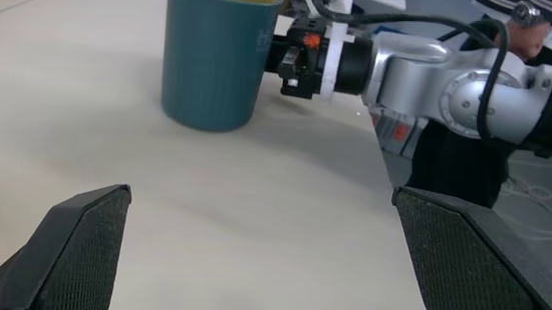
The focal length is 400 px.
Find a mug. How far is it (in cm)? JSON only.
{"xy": [211, 50], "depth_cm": 27.7}
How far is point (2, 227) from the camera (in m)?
0.20
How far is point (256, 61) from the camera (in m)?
0.29
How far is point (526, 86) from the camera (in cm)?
27.8
